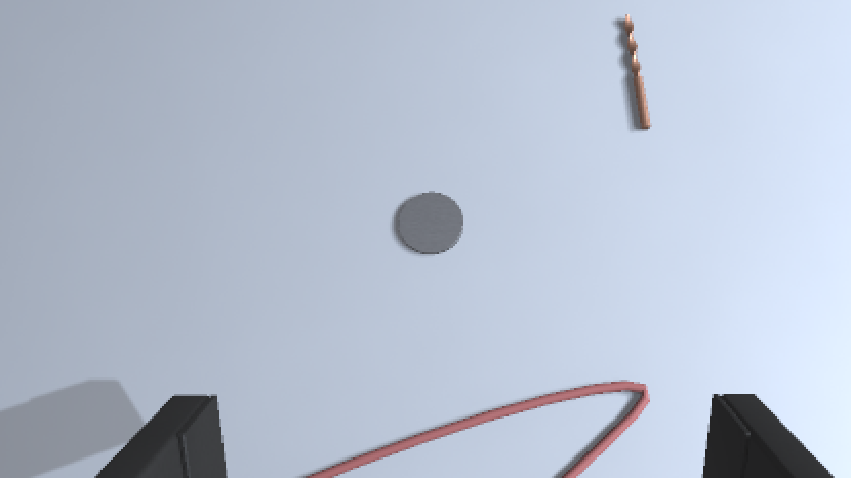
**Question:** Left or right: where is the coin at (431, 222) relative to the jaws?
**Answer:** Left, as far as I can tell.

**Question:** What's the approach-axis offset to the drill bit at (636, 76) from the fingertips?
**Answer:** Approx. 20 cm.

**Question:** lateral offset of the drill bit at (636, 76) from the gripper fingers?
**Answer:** 7 cm right or so.

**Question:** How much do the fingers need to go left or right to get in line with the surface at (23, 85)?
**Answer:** 19 cm left, approximately.

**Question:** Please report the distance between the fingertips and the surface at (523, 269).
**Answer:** The surface at (523, 269) is 16 cm away.

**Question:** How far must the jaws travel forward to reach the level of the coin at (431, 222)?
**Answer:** The coin at (431, 222): 17 cm.

